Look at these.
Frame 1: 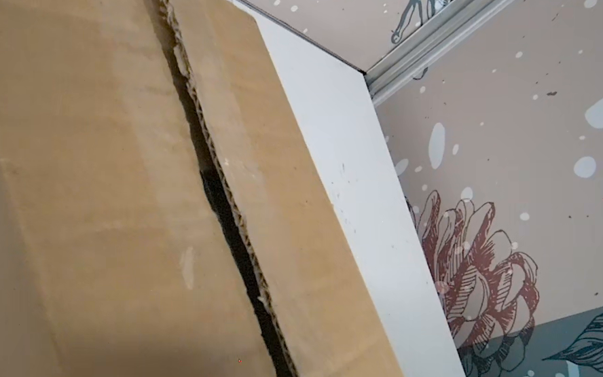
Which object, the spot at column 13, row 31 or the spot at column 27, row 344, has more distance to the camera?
The spot at column 13, row 31
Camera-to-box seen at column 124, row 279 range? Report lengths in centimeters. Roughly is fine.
~11 cm
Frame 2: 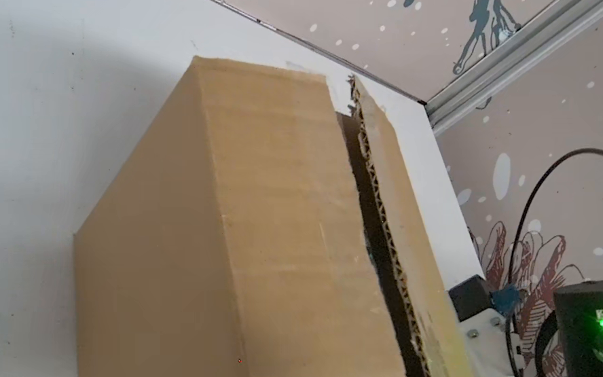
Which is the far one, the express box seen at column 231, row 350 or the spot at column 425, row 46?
The spot at column 425, row 46
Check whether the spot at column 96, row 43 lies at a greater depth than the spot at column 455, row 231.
No
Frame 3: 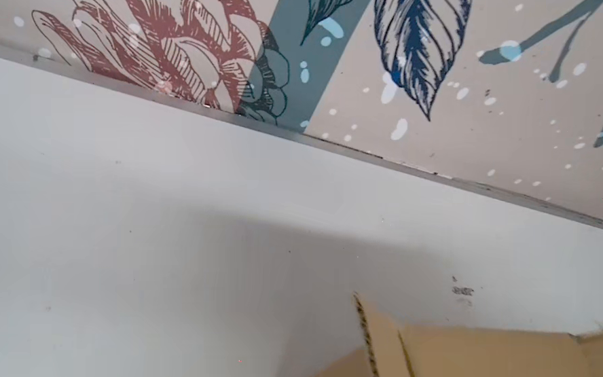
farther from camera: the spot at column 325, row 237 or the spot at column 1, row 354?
The spot at column 325, row 237
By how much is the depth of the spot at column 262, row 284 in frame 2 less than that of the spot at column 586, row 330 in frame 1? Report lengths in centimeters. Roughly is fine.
42 cm
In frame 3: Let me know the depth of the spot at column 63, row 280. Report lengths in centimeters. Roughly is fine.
~32 cm
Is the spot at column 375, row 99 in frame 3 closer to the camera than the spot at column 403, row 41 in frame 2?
Yes
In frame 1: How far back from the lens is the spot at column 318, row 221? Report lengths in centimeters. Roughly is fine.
~19 cm
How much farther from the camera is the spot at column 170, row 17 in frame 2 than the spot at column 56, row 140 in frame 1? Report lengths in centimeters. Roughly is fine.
34 cm
